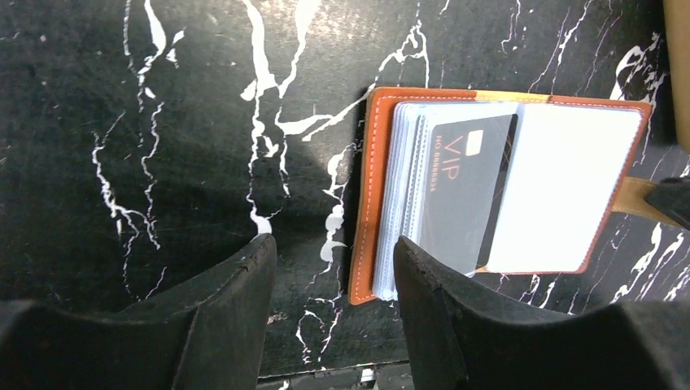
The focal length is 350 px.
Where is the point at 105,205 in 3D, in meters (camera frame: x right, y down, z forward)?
(-0.080, 0.002, 0.120)

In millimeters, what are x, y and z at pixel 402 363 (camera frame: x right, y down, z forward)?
(41, 105, 223)

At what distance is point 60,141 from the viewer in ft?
0.354

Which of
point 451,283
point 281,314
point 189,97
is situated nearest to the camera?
point 451,283

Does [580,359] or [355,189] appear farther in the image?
[355,189]

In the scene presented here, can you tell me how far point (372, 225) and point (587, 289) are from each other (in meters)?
0.233

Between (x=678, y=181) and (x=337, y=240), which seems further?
(x=678, y=181)

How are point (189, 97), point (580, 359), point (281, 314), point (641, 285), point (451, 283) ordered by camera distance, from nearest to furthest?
point (580, 359) → point (451, 283) → point (189, 97) → point (281, 314) → point (641, 285)

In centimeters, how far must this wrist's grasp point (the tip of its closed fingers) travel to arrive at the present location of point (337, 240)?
1.5

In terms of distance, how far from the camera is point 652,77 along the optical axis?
8.43 inches

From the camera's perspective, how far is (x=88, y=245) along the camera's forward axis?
122 mm

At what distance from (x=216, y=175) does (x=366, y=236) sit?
7.1cm

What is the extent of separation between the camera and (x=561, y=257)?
8.05 inches

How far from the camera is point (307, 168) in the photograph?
0.145m

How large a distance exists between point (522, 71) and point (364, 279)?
12.8cm

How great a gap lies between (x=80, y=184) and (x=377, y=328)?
157 millimetres

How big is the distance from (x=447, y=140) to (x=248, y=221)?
89 mm

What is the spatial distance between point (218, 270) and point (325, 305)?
0.089 m

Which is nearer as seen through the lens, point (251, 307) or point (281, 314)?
point (251, 307)

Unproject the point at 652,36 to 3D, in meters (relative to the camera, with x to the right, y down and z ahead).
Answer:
(0.180, -0.093, 0.199)

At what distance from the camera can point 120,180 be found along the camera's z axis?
0.390 feet

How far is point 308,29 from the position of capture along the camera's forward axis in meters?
0.125

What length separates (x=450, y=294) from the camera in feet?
0.266

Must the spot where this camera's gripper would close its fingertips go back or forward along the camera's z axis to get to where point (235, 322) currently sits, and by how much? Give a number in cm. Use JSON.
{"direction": "back", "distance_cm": 6.0}

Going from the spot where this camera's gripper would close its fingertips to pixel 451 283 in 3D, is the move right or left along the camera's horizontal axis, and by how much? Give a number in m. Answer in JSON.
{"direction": "right", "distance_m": 0.031}

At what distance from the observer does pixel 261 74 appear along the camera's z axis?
0.407ft

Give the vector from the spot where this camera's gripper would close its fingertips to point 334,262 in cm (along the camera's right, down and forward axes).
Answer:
(0.0, 1.3, 1.9)
